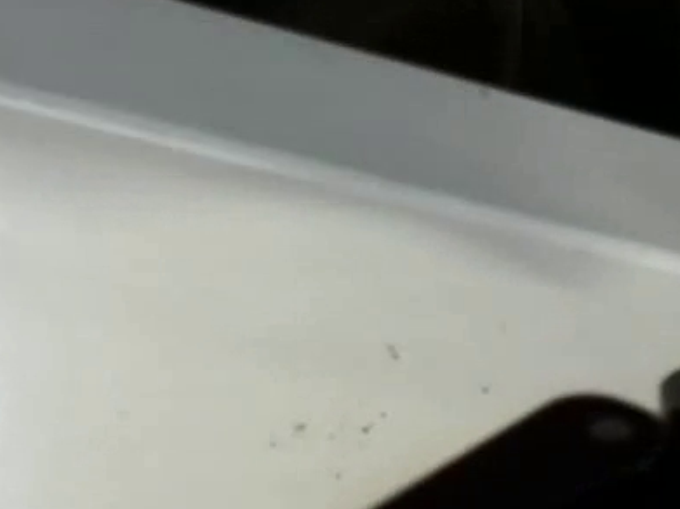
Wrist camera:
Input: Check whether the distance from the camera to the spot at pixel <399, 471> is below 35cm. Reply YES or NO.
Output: YES
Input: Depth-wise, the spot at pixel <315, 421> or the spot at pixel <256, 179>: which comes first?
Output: the spot at pixel <256, 179>
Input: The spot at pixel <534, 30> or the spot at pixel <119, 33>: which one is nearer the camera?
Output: the spot at pixel <119, 33>
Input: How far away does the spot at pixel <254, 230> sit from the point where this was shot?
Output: approx. 22.5cm
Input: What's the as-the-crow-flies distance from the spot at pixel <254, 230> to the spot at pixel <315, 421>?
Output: approx. 5.0cm
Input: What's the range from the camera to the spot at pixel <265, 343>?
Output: approx. 24.3cm
